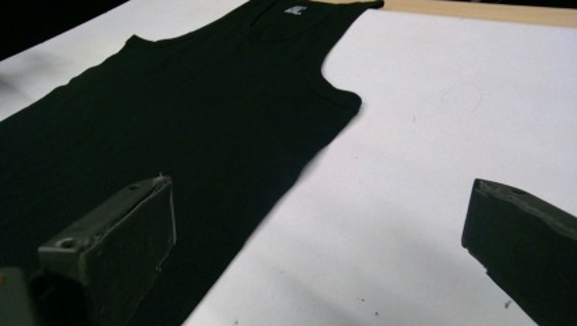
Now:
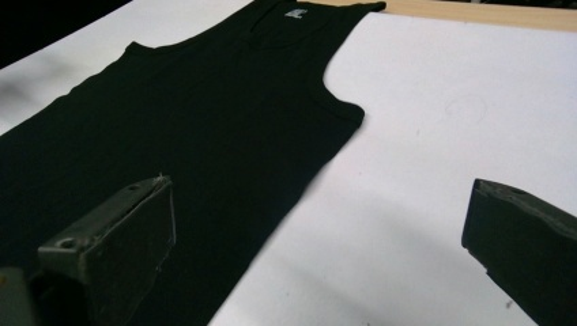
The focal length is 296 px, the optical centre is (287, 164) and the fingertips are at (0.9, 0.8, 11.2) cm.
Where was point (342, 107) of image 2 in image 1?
[339, 95]
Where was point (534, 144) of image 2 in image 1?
[530, 130]
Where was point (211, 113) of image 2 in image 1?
[209, 101]
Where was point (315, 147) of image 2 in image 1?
[311, 132]
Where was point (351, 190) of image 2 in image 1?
[347, 173]
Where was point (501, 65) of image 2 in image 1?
[497, 57]
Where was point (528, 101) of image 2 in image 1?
[524, 90]
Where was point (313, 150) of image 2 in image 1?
[310, 135]
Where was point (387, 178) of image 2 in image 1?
[383, 162]
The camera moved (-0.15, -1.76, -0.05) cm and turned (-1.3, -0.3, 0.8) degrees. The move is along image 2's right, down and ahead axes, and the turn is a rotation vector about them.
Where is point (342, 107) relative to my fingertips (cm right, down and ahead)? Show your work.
Same point in image 1: (339, 95)
Lens distortion: small
Without the rotation = (339, 95) rotated by (1.3, 0.3, -0.8) degrees = (340, 87)
Parallax in y = 87 - 107 = -20 px
Pixels from centre = 87 - 164 = -77 px
Depth = (focal length * move down - pixels from centre * move ahead) / parallax = (296 * (-1.76) - (-77) * (-0.05)) / (-20) = (-520.96 - 3.85) / (-20) = -524.81 / (-20) = 26.2 cm
Right of the camera = (x - centre x) * depth / focal length = (342 - 287) * 26.2 / 296 = 4.9 cm
Down from the camera = (y - centre y) * depth / focal length = (107 - 164) * 26.2 / 296 = -5.0 cm
From the fingertips = (right, down, depth) - fingertips = (4.9, -5.0, 26.2) - (0.9, 0.8, 11.2) = (4.0, -5.8, 15.0) cm
Is that point where the fingertips would close? no
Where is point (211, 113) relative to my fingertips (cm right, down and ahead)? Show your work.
Same point in image 1: (209, 101)
Lens distortion: small
Without the rotation = (209, 101) rotated by (1.3, 0.3, -0.8) degrees = (209, 95)
Parallax in y = 95 - 113 = -18 px
Pixels from centre = 95 - 164 = -69 px
Depth = (focal length * move down - pixels from centre * move ahead) / parallax = (296 * (-1.76) - (-69) * (-0.05)) / (-18) = (-520.96 - 3.45) / (-18) = -524.41 / (-18) = 29.1 cm
Right of the camera = (x - centre x) * depth / focal length = (211 - 287) * 29.1 / 296 = -7.5 cm
Down from the camera = (y - centre y) * depth / focal length = (113 - 164) * 29.1 / 296 = -5.0 cm
From the fingertips = (right, down, depth) - fingertips = (-7.5, -5.0, 29.1) - (0.9, 0.8, 11.2) = (-8.4, -5.8, 17.9) cm
Is that point where the fingertips would close? no
